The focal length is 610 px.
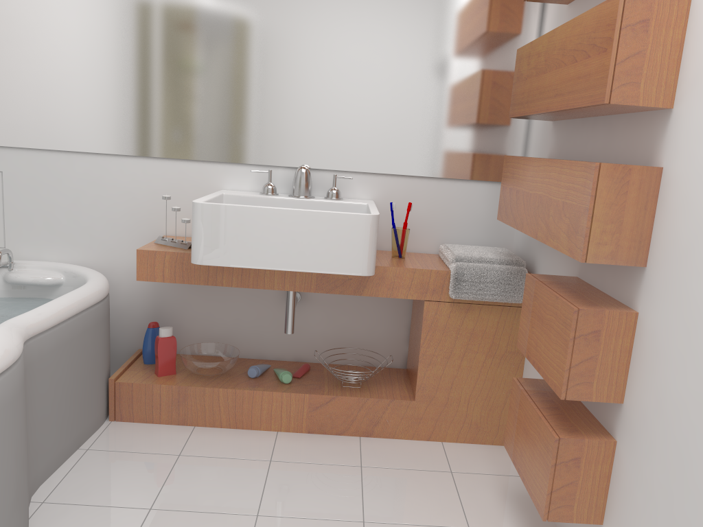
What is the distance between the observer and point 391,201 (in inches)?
104

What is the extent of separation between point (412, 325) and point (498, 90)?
1.06 metres

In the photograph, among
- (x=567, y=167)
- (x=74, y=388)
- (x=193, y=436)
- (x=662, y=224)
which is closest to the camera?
(x=662, y=224)

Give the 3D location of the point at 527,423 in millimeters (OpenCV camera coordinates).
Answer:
(526, 479, 1818)

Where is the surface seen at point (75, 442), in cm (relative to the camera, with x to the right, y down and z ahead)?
(-99, 64, 218)

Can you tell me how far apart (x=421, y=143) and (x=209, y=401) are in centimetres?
137

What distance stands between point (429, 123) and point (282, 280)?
3.00 ft

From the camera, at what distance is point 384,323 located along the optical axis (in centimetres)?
274

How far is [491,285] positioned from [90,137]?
5.79ft

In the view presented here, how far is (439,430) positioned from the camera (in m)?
2.46

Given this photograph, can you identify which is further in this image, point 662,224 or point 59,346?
point 59,346

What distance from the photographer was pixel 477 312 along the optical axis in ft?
7.75

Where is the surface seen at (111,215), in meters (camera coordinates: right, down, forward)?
(-1.04, -0.21, 2.64)

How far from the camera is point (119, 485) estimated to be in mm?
2009

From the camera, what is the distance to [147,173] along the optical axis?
260 centimetres

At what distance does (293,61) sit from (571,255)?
4.87ft

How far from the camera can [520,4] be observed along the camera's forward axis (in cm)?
247

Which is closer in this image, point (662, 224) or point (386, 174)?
point (662, 224)

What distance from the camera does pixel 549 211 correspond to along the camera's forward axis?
5.75 ft

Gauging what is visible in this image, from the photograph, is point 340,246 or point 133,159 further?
point 133,159

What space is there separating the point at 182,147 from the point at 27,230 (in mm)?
783

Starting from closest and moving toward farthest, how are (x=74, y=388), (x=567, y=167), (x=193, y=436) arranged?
(x=567, y=167) → (x=74, y=388) → (x=193, y=436)

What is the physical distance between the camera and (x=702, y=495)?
1.22m
